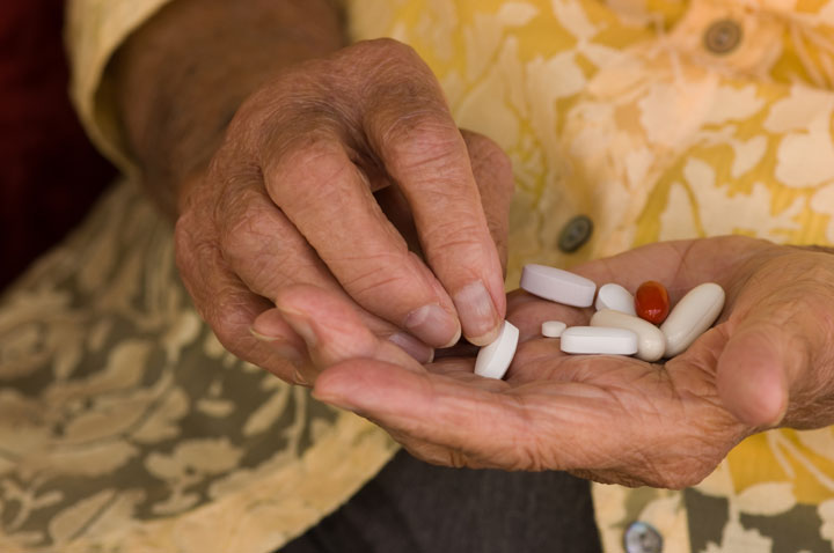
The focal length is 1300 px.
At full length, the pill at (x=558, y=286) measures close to 0.02 meters.
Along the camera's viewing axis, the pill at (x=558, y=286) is 0.31 meters out.
